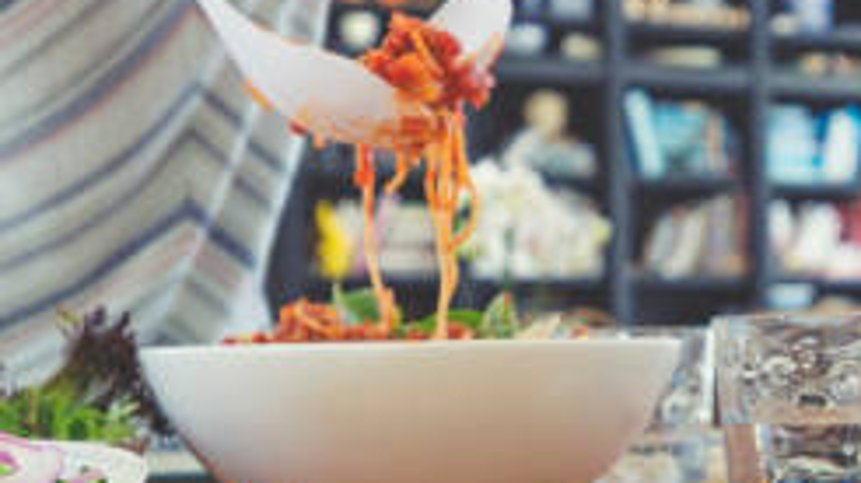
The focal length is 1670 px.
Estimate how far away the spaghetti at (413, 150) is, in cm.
97.8
